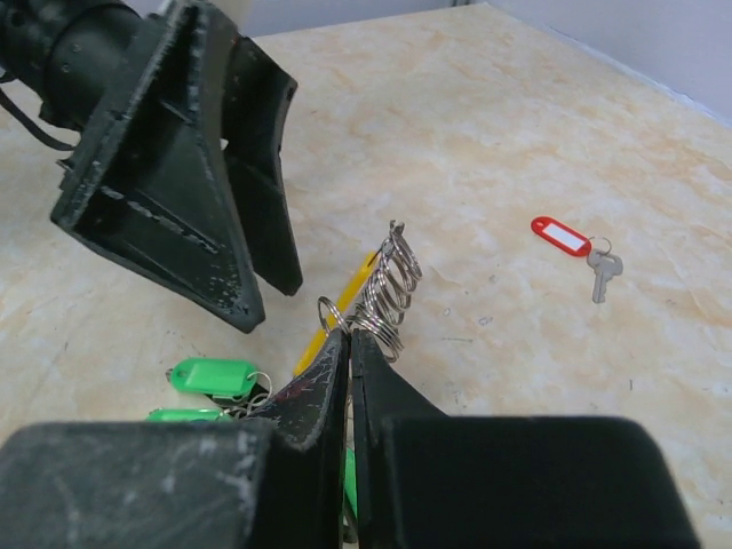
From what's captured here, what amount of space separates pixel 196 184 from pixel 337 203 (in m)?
0.197

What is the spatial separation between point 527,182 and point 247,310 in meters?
0.296

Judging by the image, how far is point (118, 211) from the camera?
0.574 ft

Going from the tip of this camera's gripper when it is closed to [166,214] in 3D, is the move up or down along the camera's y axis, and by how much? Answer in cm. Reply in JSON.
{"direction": "up", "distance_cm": 4.5}

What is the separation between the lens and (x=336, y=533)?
7.1cm

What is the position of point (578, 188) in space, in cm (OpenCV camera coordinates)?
(18.5, -7.8, 38.8)

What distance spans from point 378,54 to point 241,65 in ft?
1.318

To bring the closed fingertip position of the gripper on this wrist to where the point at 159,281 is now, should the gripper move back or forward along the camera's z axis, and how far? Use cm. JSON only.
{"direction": "forward", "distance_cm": 3.3}

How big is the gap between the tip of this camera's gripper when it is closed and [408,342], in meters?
0.132

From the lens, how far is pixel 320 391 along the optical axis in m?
0.091

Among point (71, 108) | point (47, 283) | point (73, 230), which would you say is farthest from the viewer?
point (47, 283)

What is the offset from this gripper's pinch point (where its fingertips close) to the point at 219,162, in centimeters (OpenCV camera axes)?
(-5.3, -6.5, 2.3)

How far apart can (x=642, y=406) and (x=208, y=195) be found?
10.05 inches

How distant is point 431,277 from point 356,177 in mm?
125

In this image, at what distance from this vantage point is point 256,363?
26.3 centimetres

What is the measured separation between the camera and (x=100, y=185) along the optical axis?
6.49 inches

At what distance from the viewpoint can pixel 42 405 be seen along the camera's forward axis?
241 millimetres

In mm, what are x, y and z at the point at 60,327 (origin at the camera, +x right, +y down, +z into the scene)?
(-190, 31, 275)

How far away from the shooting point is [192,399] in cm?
24.7

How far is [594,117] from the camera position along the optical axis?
0.472 metres

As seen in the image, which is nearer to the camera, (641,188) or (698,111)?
(641,188)

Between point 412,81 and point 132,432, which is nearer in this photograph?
point 132,432

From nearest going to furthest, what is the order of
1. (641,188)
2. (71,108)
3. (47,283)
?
(71,108) → (47,283) → (641,188)

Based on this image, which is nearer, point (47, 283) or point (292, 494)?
point (292, 494)

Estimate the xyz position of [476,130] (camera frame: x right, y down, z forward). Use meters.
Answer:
(0.110, -0.146, 0.444)

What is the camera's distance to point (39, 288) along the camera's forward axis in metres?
0.294

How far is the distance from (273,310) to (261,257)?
49 millimetres
